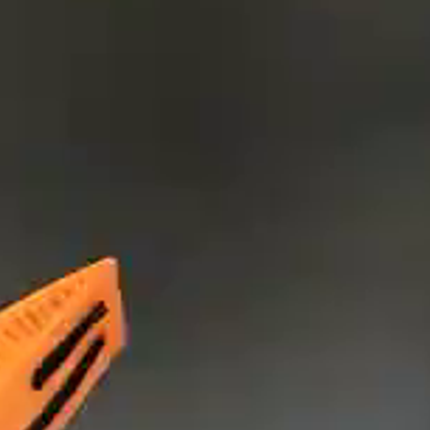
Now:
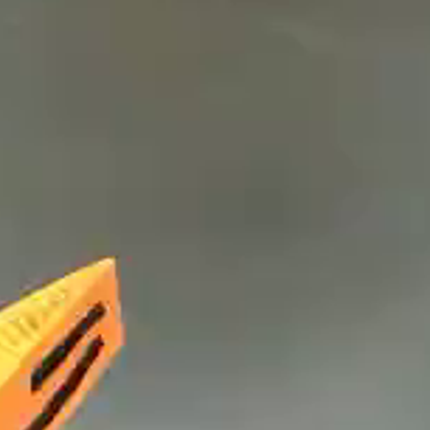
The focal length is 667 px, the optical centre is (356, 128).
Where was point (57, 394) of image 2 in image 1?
on the gripper
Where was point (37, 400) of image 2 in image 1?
on the gripper
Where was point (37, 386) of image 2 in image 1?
on the gripper
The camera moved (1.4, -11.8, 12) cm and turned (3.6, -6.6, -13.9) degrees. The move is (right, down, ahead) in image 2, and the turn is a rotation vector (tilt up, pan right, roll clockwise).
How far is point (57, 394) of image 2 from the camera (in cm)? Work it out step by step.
Match in image 1: it moves with the camera, so can't triangulate
Depth by eye ~ 15.3 cm
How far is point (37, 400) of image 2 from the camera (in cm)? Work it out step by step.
Match in image 1: it moves with the camera, so can't triangulate
Depth by eye ~ 14.6 cm
